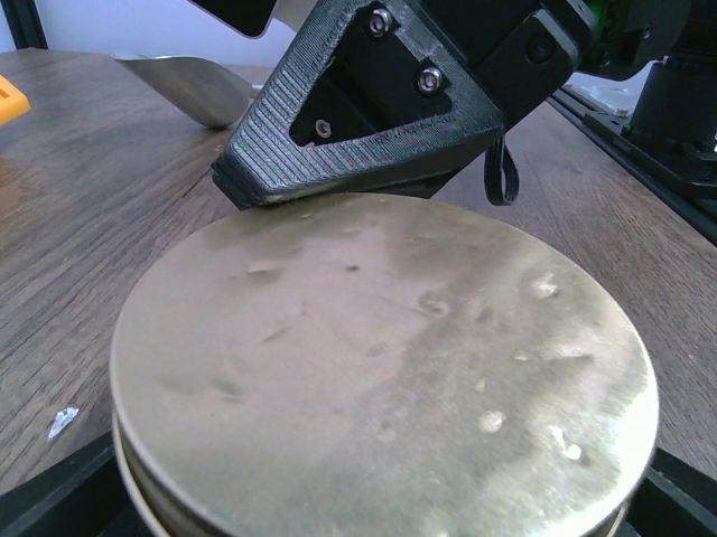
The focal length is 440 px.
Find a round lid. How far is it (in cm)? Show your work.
Location: (347, 364)
Opposite edges: (111, 365), (650, 365)
Size in pixels = 650 − 111 = 539 px
True size ≈ 7.8 cm
Distance from the camera = focal length × true size ÷ size in pixels = 440 × 7.8 ÷ 539 = 6.4 cm
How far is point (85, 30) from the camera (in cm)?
64.1
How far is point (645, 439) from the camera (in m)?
0.06
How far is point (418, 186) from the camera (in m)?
0.13
